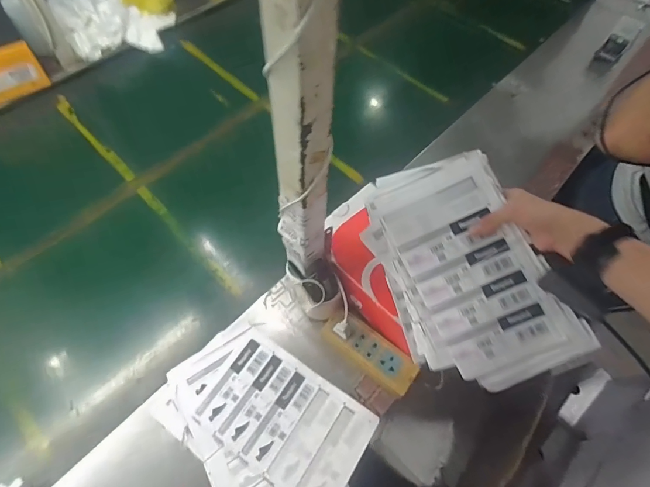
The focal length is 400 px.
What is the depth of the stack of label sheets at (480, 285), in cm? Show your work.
Endpoints: (422, 166), (517, 384)
Actual span ≈ 30.8 cm
Span in the image = sqrt((517 - 422)^2 + (384 - 166)^2) = 238 px
Distance from the camera = focal length * actual span / span in the image = 400 * 30.8 / 238 = 51.8 cm
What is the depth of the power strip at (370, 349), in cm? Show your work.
Endpoints: (329, 320), (411, 384)
Actual span ≈ 16.3 cm
Span in the image = sqrt((411 - 329)^2 + (384 - 320)^2) = 104 px
Distance from the camera = focal length * actual span / span in the image = 400 * 16.3 / 104 = 62.7 cm
